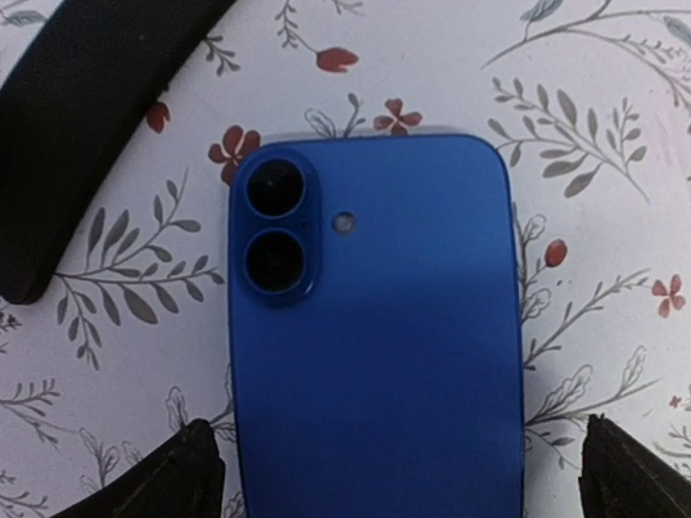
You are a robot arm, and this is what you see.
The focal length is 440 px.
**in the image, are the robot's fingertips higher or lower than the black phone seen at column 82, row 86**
lower

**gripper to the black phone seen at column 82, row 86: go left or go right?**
left

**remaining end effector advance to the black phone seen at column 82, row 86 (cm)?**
6 cm

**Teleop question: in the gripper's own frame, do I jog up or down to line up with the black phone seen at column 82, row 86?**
up

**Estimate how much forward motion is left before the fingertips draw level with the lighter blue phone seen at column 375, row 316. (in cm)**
2 cm

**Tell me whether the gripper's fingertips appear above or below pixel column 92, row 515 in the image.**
above

